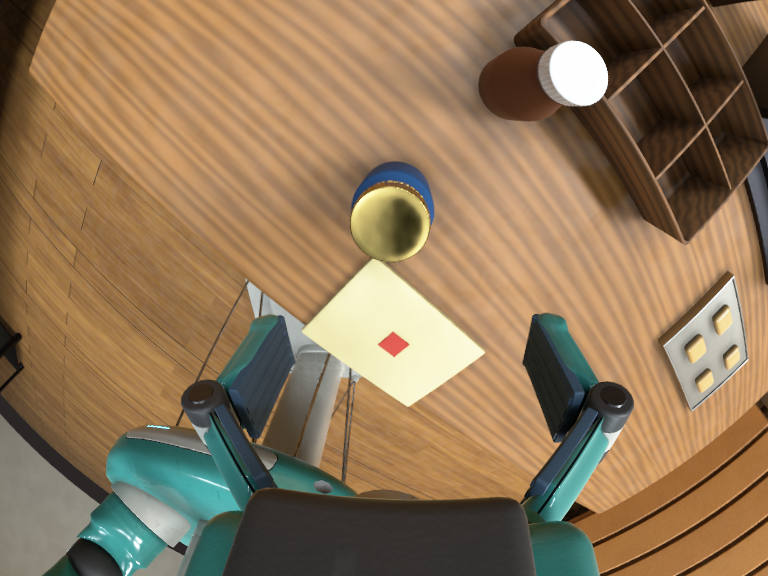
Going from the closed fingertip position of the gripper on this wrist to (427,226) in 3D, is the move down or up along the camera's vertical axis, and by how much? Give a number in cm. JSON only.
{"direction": "up", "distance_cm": 5.9}

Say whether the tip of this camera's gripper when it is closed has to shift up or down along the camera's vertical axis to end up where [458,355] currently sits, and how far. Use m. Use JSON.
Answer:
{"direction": "down", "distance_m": 0.052}

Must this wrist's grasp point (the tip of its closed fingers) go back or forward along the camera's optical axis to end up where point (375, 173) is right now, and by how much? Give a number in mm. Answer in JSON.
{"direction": "forward", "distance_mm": 96}

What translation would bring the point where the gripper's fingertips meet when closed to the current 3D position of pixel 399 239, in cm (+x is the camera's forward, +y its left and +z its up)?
(8.2, 0.0, 5.1)

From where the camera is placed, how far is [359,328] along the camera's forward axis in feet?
1.151

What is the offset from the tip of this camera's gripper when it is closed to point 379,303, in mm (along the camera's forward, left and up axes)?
(200, 14, 5)

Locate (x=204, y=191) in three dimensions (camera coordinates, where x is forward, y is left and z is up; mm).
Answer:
(299, 177, 95)

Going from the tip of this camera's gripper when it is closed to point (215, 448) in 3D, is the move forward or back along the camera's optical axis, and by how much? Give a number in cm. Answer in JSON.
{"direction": "back", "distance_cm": 5.2}

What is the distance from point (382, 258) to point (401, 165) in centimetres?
8.2

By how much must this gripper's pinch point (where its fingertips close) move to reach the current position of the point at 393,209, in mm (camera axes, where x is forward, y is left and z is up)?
(73, 4, 68)

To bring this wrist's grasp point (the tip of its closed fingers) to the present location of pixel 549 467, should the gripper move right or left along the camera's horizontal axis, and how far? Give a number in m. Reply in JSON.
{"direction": "right", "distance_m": 0.029}

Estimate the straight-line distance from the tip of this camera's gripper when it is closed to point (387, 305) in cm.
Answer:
20.1

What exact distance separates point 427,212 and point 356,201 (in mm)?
47

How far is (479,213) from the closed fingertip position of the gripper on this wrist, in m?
0.196

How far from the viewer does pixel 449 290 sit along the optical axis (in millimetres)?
332

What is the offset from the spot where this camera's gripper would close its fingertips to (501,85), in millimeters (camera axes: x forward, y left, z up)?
(54, -67, 152)

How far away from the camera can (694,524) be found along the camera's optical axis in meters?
1.077

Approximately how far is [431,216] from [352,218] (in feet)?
0.194

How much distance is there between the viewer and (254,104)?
10.19 inches

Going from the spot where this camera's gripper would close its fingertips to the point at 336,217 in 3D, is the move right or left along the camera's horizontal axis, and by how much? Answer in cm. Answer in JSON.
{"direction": "left", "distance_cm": 5.2}
